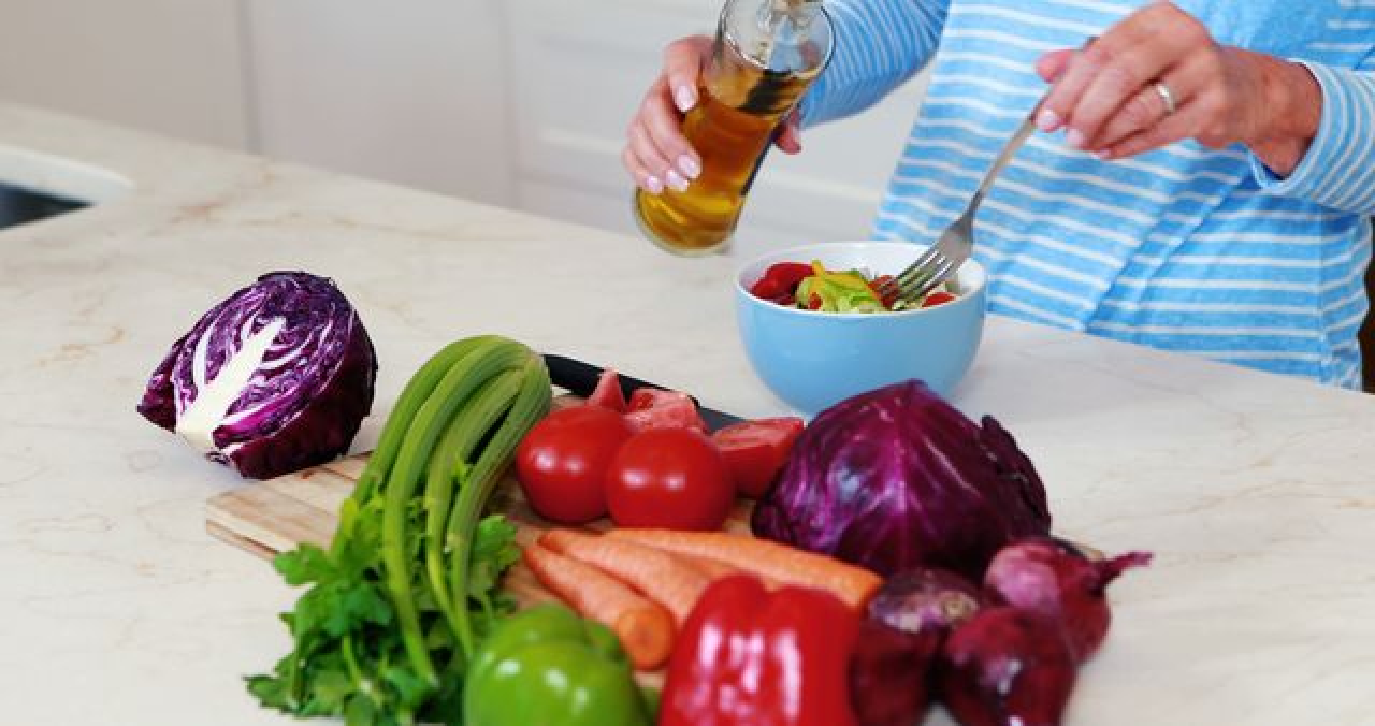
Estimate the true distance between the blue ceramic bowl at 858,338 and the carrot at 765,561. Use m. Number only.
0.266
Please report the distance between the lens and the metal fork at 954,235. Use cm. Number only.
163.3
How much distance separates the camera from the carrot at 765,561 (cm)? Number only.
134.9
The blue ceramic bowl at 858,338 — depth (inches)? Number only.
62.4
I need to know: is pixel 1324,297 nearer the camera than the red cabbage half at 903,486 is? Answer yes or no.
no
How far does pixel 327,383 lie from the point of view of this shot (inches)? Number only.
60.6
